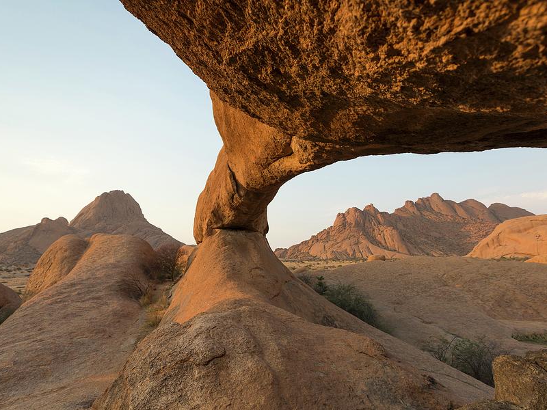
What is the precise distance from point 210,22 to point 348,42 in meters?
1.27

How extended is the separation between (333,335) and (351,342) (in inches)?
10.4

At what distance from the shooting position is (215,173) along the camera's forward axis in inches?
359

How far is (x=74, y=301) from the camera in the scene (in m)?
9.08

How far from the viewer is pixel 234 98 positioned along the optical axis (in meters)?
3.58

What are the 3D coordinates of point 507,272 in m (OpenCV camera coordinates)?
(11.90, 3.42, 14.12)

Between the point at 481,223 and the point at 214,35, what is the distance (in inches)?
2736

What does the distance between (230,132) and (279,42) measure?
4.18 m

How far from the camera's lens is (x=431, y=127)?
286cm

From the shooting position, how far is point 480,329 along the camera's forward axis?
985 centimetres

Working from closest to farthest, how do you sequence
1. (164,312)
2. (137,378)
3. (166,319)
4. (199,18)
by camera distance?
1. (199,18)
2. (137,378)
3. (166,319)
4. (164,312)

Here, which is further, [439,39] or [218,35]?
[218,35]

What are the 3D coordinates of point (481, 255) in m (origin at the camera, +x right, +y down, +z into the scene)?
(21.96, 5.40, 29.49)

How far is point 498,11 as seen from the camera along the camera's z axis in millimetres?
1259

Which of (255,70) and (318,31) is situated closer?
(318,31)

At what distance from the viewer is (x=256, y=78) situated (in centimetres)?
289

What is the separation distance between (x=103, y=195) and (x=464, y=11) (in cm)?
7203

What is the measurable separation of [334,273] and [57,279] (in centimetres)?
1453

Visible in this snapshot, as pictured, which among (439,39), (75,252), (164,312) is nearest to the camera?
(439,39)

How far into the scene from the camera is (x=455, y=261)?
55.0 ft

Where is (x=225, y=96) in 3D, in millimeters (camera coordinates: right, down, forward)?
(-616, -1415, 3755)

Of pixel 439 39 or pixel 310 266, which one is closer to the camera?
pixel 439 39

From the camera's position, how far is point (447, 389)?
3401 mm
